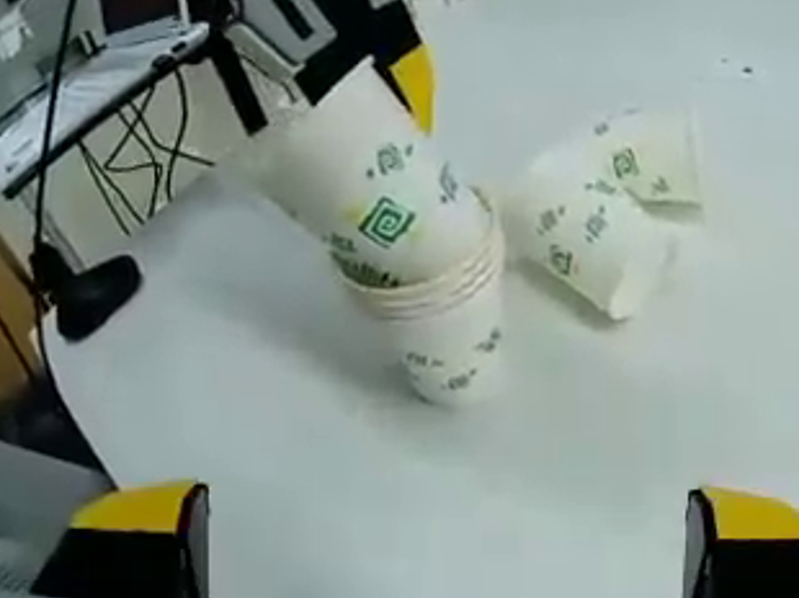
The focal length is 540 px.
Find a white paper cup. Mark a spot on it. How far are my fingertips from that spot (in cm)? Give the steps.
Where the fingertips would meet: at (487, 446), depth: about 12.8 cm
White paper cup: at (576, 225), depth: about 27.7 cm
Ahead = object depth - fingertip depth = 27.7 - 12.8 = 14.9 cm
Right of the fingertips: about 5.8 cm
Down from the fingertips: about -5.5 cm
Total distance = sqrt(ahead^2 + right^2 + down^2) = sqrt(14.9^2 + 5.8^2 + (-5.5)^2) = 16.9 cm
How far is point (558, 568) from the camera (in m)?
0.192
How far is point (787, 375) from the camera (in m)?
0.229
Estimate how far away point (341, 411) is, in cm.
28.8
